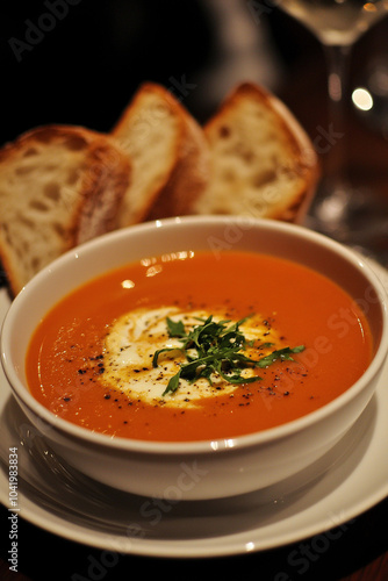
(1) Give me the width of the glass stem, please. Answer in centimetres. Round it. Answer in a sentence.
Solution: From the image, the width of the glass stem is estimated at 1 cm.
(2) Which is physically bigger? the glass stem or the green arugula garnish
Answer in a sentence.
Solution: If the glass stem and the green arugula garnish were placed side by side, the bigger would be the glass stem.
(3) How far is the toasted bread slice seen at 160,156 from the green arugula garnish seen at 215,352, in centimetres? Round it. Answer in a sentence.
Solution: The vector from the toasted bread slice seen at 160,156 to the green arugula garnish seen at 215,352 has a length of 18 cm.
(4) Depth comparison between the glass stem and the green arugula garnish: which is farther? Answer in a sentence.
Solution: Between the glass stem and the green arugula garnish, the one lying at greater depth is the glass stem.
